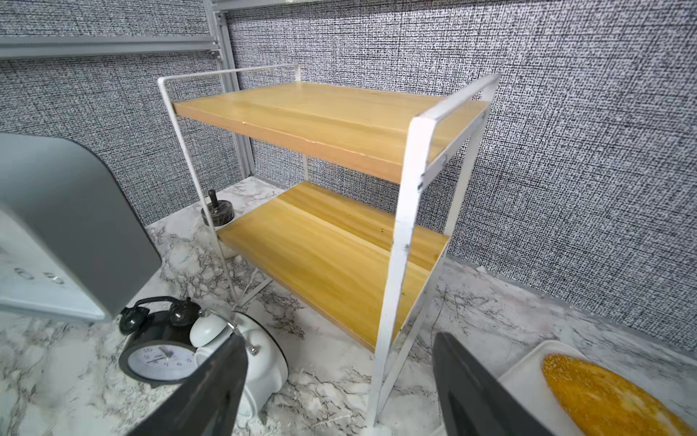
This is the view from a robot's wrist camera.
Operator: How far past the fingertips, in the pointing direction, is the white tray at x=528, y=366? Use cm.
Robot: 17.1 cm
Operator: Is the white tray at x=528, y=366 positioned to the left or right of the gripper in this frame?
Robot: right
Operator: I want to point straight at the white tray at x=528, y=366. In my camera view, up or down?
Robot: down
